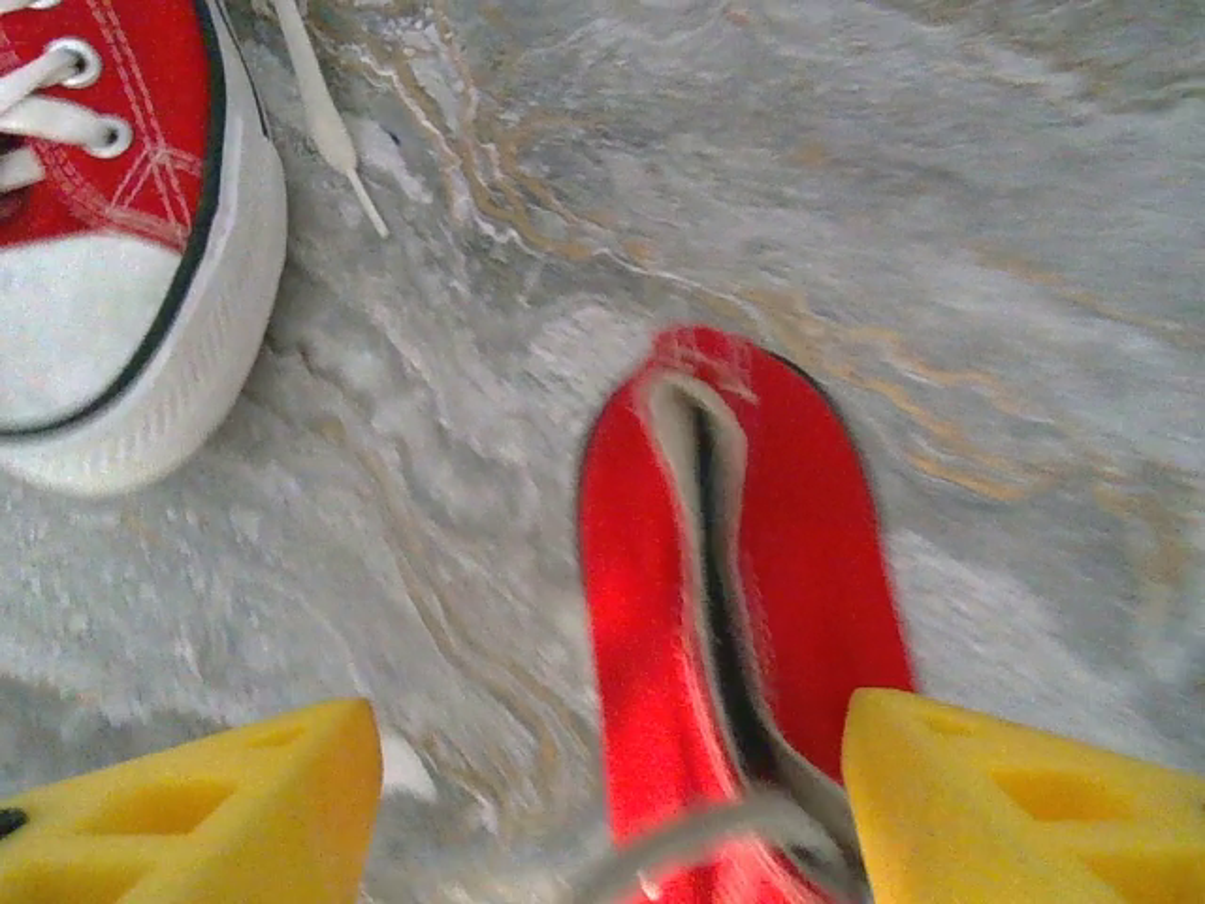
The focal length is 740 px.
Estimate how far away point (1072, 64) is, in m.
0.17
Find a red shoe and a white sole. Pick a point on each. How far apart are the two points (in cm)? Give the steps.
Red shoe: pixel (742, 613), depth ≈ 13.0 cm
White sole: pixel (136, 441), depth ≈ 15.8 cm
Gap in the image plane ≈ 13.0 cm
Depth gap = 15.8 − 13.0 = 2.8 cm
Total distance = √(gap in the image plane² + depth gap²) = √(13.0² + 2.8²) = 13.3 cm
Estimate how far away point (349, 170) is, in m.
0.19
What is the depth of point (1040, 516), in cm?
17.6
